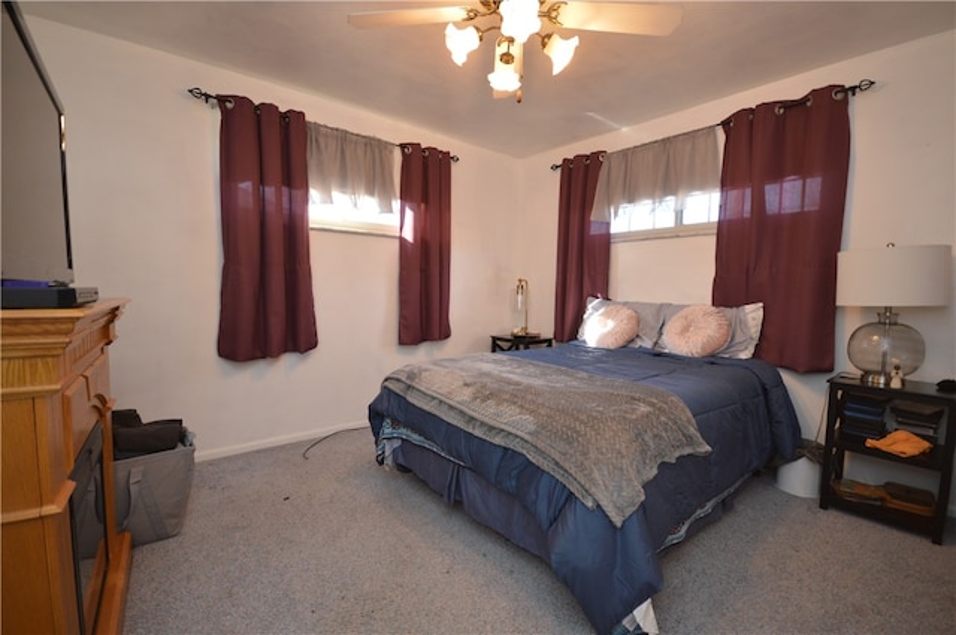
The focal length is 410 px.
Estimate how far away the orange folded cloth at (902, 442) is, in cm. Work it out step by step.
Edges: (868, 438), (923, 454)
Physical size: about 27.2 cm
Size in the image = sqrt((923 - 868)^2 + (454 - 438)^2) = 57 px
Depth = focal length * physical size / size in the image = 410 * 27.2 / 57 = 195.6 cm
